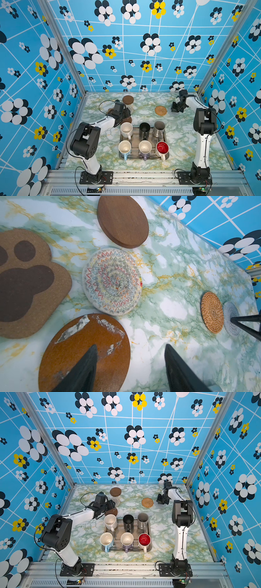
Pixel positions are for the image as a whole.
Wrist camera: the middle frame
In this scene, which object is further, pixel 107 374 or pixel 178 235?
pixel 178 235

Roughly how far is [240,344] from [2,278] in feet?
1.929

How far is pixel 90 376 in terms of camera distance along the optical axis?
0.086 meters

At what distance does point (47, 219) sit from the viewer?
0.150 m

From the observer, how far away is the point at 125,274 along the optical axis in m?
0.192

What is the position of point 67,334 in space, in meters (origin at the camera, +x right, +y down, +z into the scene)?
(-0.076, 0.045, 0.136)

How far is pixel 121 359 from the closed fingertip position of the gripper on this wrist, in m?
0.080

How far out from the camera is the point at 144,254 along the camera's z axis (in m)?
0.229

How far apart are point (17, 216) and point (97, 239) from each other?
101 millimetres

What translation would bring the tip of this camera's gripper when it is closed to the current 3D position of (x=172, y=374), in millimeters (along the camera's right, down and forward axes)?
(30, 9, -16)

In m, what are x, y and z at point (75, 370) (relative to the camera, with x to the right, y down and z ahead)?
(-0.032, 0.042, 0.067)

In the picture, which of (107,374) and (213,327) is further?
(213,327)

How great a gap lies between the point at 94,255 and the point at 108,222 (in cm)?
6.6

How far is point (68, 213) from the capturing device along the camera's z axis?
16.6 centimetres

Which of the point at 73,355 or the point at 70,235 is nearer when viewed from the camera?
the point at 73,355

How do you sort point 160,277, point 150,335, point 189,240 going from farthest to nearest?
1. point 189,240
2. point 160,277
3. point 150,335

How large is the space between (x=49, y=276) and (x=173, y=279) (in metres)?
0.241

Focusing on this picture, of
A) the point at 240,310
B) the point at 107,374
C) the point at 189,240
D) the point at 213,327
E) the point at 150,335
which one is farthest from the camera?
the point at 240,310

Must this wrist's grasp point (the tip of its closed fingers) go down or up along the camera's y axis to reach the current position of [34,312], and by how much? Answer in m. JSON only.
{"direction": "up", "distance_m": 0.026}

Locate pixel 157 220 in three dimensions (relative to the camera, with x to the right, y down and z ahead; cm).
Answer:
(6.8, -17.3, 26.6)

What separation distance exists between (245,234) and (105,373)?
1.940ft

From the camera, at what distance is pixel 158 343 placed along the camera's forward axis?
0.212 m

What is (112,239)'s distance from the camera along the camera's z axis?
19.2 centimetres

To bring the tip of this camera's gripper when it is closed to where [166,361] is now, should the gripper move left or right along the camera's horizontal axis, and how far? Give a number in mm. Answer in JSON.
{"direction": "right", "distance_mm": 30}

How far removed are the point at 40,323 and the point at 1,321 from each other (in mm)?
32

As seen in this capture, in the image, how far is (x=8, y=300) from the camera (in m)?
0.118

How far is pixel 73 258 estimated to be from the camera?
16.0cm
